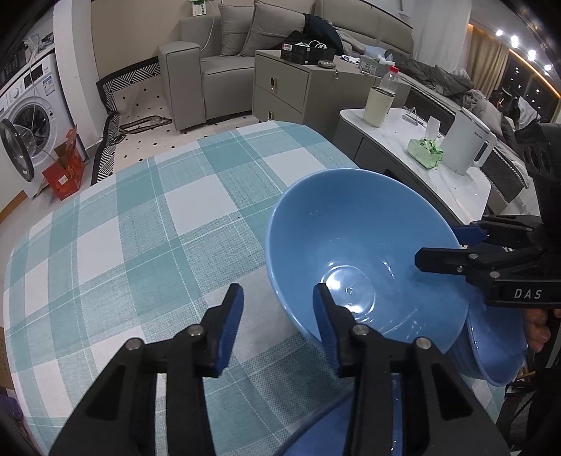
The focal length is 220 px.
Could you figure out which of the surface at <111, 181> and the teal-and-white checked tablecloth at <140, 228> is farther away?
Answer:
surface at <111, 181>
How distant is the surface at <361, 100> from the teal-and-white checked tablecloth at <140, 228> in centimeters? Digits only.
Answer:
91
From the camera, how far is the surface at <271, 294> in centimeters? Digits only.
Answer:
20
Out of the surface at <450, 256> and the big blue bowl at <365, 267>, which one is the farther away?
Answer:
big blue bowl at <365, 267>
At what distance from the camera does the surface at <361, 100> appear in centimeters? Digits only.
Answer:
73
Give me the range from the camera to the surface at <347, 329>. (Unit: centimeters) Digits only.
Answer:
8
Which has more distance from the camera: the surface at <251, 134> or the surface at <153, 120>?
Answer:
surface at <153, 120>
